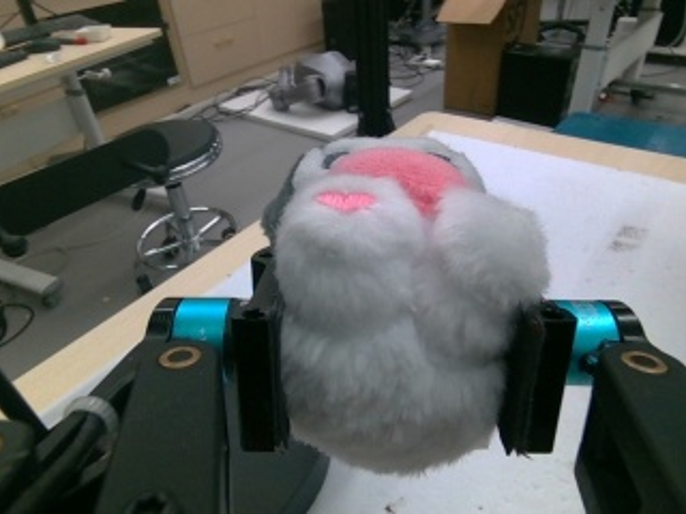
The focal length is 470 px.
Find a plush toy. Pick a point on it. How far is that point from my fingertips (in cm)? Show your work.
Where the fingertips would meet: pixel (376, 287), depth ≈ 11.4 cm
Plush toy: pixel (410, 253), depth ≈ 7.6 cm
Ahead = object depth - fingertip depth = 7.6 - 11.4 = -3.8 cm
Right of the fingertips ≈ 0.2 cm
Down from the fingertips ≈ -0.8 cm
Distance = sqrt(ahead^2 + right^2 + down^2) = sqrt((-3.8)^2 + 0.2^2 + (-0.8)^2) = 3.9 cm
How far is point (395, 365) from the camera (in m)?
0.073
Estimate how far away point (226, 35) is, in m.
2.826
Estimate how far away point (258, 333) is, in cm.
7.6
